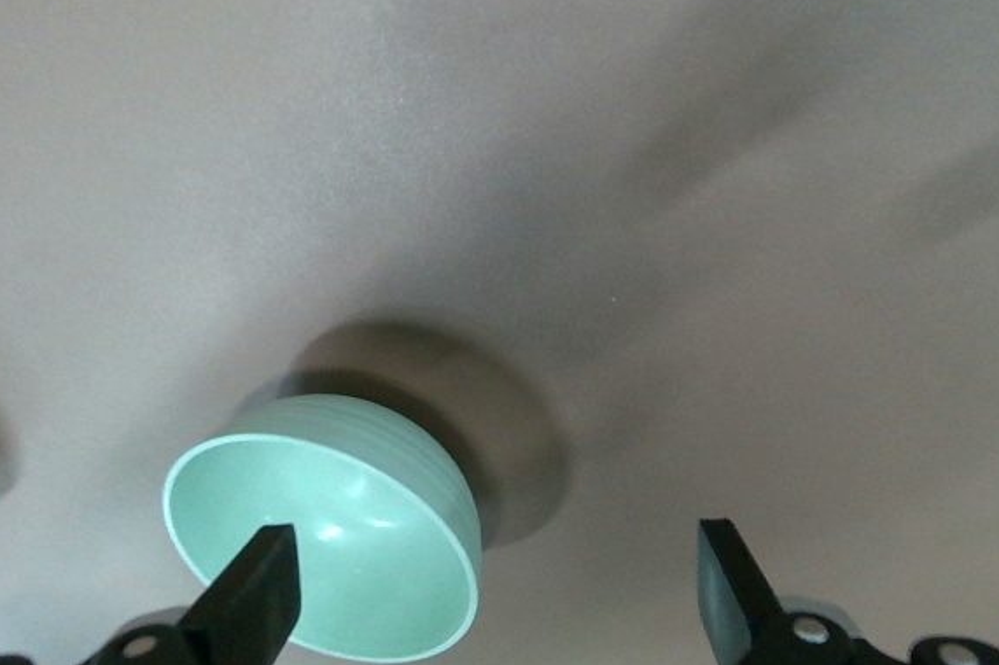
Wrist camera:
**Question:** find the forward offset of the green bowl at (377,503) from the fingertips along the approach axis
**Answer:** About 15.0 centimeters

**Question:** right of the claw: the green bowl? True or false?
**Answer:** False

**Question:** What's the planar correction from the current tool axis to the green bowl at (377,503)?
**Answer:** Left 6.8 centimeters / down 6.2 centimeters

